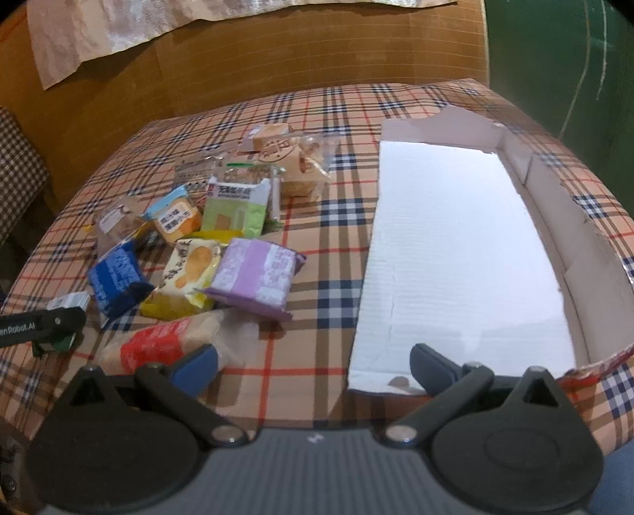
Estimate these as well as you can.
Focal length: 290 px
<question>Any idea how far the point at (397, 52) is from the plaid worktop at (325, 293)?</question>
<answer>Approximately 83.2 centimeters</answer>
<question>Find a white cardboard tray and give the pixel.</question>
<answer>(456, 258)</answer>
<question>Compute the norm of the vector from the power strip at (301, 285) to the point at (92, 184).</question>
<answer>Not found</answer>
